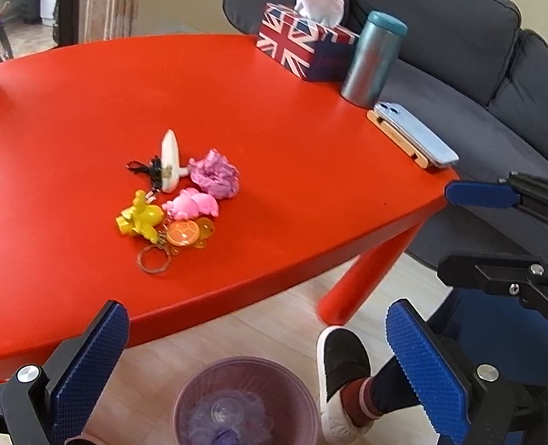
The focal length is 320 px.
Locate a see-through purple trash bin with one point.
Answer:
(243, 423)

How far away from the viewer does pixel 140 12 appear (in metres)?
1.33

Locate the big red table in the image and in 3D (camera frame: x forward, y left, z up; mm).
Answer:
(46, 230), at (208, 179, -7)

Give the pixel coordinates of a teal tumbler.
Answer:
[370,59]

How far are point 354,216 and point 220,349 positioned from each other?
47.8 cm

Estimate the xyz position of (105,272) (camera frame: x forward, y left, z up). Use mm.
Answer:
(204, 119, -36)

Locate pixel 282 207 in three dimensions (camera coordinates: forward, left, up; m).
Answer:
(0.293, -0.007, 0.014)

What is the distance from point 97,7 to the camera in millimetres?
1026

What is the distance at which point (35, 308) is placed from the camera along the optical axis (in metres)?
0.17

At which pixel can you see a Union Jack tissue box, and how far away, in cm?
(300,43), 47.8 cm

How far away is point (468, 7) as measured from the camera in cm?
78.7

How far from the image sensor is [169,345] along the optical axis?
2.039 feet

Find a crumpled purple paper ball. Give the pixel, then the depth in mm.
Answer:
[214,173], 264 mm

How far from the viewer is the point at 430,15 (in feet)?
2.86

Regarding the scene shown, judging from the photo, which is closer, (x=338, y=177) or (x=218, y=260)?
(x=218, y=260)

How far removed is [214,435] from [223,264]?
0.45 meters

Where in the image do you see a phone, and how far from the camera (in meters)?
(416,132), 0.429 meters

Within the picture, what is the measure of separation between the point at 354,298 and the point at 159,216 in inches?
20.98

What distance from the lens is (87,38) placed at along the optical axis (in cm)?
113.8

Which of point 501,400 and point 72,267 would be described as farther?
point 72,267

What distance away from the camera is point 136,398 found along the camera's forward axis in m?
0.53

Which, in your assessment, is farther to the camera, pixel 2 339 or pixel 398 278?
pixel 398 278

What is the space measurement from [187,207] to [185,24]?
1.82 metres
